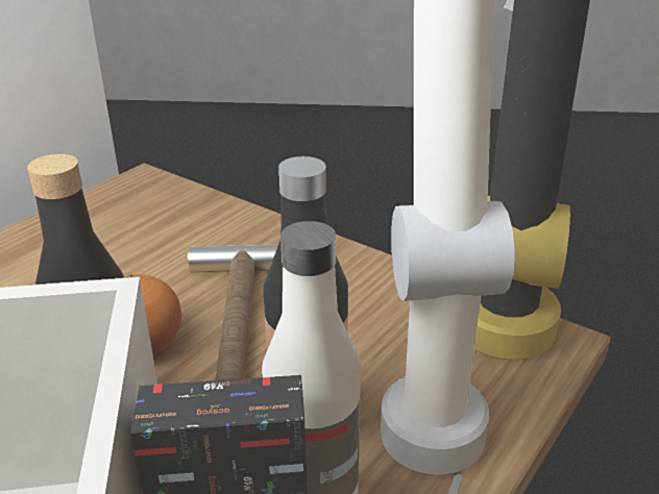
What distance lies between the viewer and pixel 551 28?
1.782 feet

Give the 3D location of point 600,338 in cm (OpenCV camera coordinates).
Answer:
(25.4, 8.6, 69.1)

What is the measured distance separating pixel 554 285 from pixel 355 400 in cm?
26.0

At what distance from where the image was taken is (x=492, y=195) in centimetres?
62.8

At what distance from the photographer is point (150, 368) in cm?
50.3

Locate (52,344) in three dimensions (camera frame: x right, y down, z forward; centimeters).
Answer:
(-17.7, 6.2, 48.7)

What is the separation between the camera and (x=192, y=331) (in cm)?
70.6

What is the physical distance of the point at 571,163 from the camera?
9.157 feet

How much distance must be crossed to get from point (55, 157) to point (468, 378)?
32.1 cm

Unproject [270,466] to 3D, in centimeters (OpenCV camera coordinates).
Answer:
(-3.1, 11.7, 40.0)

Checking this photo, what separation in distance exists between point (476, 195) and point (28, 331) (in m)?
0.294

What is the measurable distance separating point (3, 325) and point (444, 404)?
300 millimetres

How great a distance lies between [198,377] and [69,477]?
0.137 meters

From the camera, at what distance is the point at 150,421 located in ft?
1.259

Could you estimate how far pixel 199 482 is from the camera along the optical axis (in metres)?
0.401

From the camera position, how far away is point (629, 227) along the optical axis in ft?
7.823

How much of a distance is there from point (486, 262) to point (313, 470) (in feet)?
0.553

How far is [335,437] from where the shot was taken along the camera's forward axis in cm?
45.3
